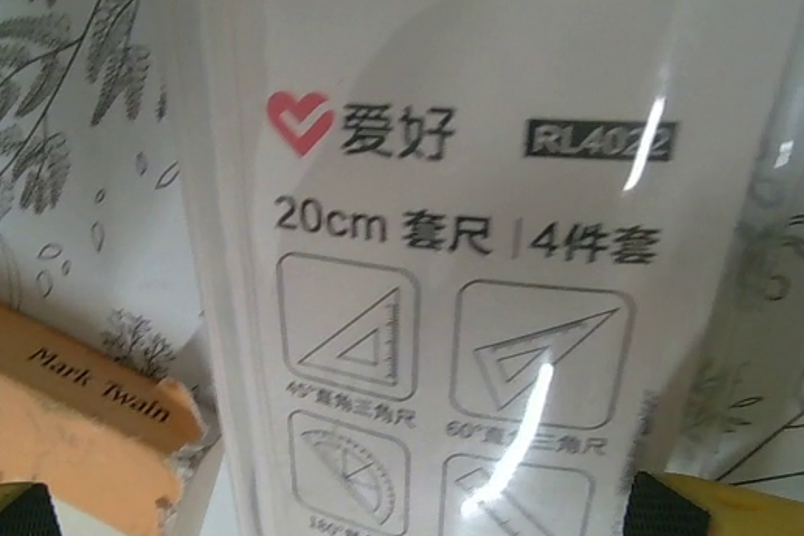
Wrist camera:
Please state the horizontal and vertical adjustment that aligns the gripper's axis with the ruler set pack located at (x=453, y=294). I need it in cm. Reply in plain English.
In gripper coordinates, pointing the fingers straight at the ruler set pack located at (x=453, y=294) calls for a shift of 1.8 cm right and 2.9 cm up.
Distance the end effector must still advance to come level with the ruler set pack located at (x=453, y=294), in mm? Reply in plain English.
The forward distance from the fingertips along the gripper's axis to the ruler set pack located at (x=453, y=294) is 16 mm.
